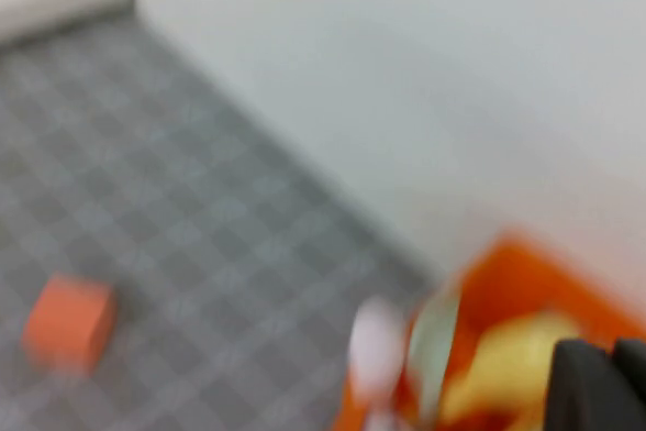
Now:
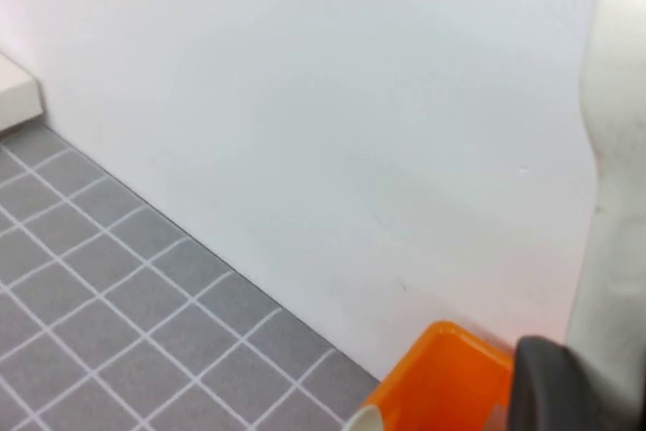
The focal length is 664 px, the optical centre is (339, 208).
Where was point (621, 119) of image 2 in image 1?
out of view
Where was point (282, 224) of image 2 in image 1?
[357, 137]
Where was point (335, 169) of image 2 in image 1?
[421, 95]
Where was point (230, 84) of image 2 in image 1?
[331, 1]
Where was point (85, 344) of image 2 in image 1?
[172, 221]
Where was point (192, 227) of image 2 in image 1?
[267, 127]
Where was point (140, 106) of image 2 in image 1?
[234, 7]
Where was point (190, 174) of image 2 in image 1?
[274, 78]
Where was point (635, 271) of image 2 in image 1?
out of view
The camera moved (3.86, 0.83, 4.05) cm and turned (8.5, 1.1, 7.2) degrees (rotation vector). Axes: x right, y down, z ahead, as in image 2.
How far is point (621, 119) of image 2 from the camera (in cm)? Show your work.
Same point in image 1: out of view, so can't triangulate
Depth by eye ≈ 10.8 cm
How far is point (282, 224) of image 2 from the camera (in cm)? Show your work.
Same point in image 1: (357, 137)
Lens distortion: small
Corrected for the turn = (357, 137) rotated by (-8.5, -1.1, -7.2) degrees = (341, 235)
Shift in x = 341 − 282 = 59 px
Pixels from centre = 341 − 339 = 2 px
Depth = (focal length × move right − pixels from centre × move ahead) ÷ shift = (664 × 3.86 − 2 × 4.05) ÷ 59 = (2563.04 − 8.1) ÷ 59 = 2554.94 ÷ 59 = 43.3 cm
